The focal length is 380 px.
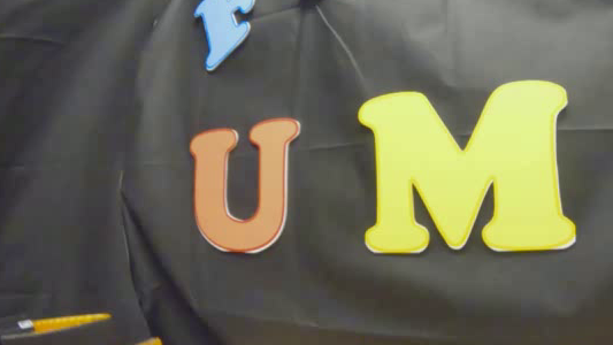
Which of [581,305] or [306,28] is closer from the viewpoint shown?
[581,305]

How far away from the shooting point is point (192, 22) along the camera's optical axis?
3.145 feet

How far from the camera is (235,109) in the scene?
31.65 inches

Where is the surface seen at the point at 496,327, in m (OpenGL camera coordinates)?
(0.278, -0.278, -0.471)

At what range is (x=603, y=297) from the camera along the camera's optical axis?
14.84 inches

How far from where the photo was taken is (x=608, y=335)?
1.218ft

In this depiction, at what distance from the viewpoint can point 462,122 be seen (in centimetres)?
52.6

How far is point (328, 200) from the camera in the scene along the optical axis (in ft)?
2.166

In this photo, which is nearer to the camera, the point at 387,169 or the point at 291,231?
the point at 387,169

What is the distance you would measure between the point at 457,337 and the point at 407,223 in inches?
9.13

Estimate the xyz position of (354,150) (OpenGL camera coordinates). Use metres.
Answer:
(0.083, 0.044, -0.639)

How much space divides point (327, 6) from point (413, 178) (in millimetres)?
459

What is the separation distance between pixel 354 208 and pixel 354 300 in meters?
0.185

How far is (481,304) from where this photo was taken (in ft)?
1.592

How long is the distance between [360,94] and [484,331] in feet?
1.656

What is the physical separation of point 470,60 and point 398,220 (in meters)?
0.318

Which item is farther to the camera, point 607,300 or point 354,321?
point 354,321

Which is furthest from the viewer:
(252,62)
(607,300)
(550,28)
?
(252,62)

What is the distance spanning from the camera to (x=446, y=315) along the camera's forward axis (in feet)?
1.697

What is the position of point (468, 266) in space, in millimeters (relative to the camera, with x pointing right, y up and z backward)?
(240, -163, -502)

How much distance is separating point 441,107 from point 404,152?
0.331 ft

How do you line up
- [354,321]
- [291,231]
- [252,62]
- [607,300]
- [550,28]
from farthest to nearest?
1. [252,62]
2. [291,231]
3. [354,321]
4. [550,28]
5. [607,300]

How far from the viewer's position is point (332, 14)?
0.704m
